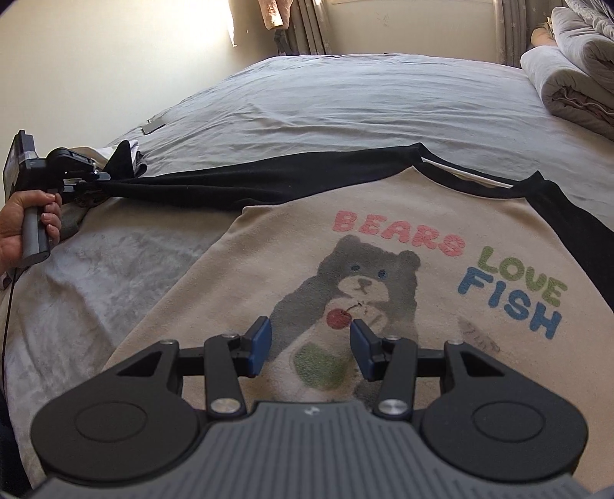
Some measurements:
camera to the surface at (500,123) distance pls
0.367 m, roughly.
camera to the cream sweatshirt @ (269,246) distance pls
0.240 m, roughly.
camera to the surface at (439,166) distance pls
0.282 m, roughly.
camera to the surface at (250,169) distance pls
0.351 m, roughly.
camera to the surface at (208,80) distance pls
1.781 m, roughly.
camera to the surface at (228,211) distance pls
0.301 m, roughly.
